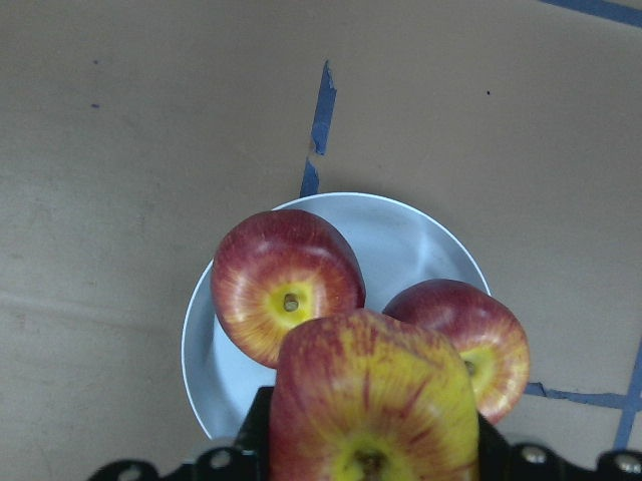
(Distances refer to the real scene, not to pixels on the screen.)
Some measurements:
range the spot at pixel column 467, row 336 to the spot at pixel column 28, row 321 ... 24.6 centimeters
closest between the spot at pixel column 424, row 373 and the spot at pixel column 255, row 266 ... the spot at pixel column 424, row 373
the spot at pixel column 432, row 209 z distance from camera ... 28.1 centimeters
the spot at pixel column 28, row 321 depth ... 27.1 centimeters
